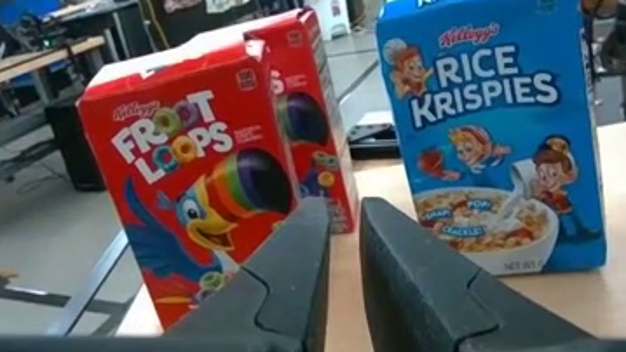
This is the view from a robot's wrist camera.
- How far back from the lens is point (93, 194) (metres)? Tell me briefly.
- The estimated depth of point (93, 194) from the camera is 3.218 metres.
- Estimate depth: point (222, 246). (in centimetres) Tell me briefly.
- From the viewpoint of this photo, point (222, 246) is 23.4 centimetres away.
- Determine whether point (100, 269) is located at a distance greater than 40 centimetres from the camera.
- Nope.
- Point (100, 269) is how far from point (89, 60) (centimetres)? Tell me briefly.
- Going straight from point (89, 60) to point (100, 269) covers 365.6 centimetres.
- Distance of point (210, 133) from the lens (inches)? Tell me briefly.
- Point (210, 133) has a depth from the camera of 8.5 inches.
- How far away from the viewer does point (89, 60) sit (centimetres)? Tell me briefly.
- The estimated depth of point (89, 60) from the camera is 357.3 centimetres.
